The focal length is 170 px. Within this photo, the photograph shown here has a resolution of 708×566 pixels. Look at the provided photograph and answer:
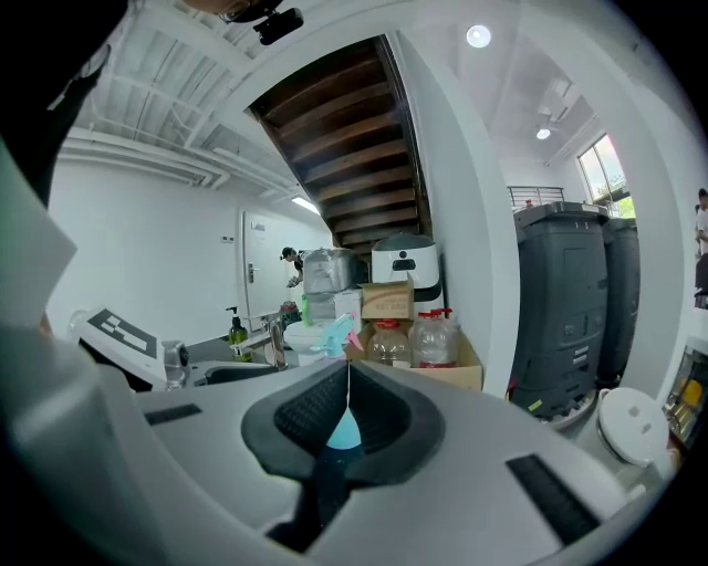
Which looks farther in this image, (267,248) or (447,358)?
(267,248)

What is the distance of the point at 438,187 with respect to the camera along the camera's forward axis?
116.7 cm

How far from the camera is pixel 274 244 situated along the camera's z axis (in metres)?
2.899

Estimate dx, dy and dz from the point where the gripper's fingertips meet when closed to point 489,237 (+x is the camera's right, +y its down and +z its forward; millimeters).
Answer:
(418, -184, 306)

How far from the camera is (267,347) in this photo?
1.352 ft

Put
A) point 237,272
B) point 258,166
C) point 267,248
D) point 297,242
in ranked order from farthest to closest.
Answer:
point 297,242 > point 267,248 > point 237,272 > point 258,166

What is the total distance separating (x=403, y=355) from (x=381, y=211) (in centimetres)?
182.3

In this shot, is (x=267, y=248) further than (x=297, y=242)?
No

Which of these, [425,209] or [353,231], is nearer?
[425,209]

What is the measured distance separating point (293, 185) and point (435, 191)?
87.46 inches

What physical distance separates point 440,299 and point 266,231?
2.893m

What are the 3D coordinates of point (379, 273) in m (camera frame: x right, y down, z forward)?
(0.207, -0.053, 1.265)

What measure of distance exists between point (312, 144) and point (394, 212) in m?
1.256

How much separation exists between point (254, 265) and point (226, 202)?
1.100 meters

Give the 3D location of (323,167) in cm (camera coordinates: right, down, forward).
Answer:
(-32.3, -125.0, 162.6)

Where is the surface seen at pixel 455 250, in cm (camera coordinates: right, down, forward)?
(63.0, -18.6, 92.7)

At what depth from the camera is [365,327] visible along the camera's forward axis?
1.029 m

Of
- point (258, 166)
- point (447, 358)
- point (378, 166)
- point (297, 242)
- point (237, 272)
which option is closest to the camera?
point (447, 358)

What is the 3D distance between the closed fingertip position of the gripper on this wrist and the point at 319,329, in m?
1.090

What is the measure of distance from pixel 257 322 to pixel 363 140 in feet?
9.429

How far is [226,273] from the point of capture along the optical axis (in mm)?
2093

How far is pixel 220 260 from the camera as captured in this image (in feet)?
6.637

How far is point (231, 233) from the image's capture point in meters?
2.167

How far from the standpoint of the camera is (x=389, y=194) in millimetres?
1818

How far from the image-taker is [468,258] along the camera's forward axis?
0.660m

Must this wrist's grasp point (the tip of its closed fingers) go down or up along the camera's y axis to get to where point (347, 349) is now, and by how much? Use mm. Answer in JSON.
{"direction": "down", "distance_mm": 280}

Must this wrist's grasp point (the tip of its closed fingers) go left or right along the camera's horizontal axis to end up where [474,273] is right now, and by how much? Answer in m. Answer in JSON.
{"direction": "right", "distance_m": 0.499}
